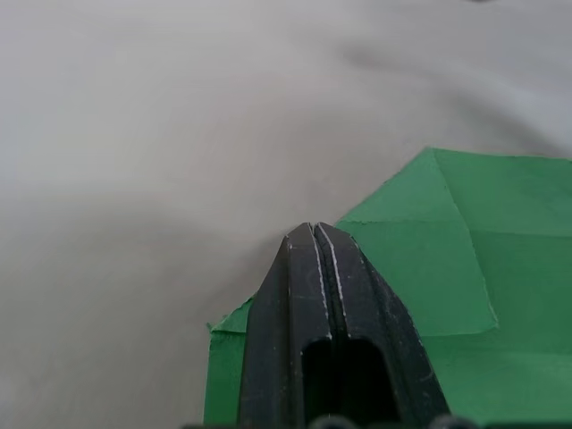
Give the pixel coordinates of the green paper.
(446, 269)

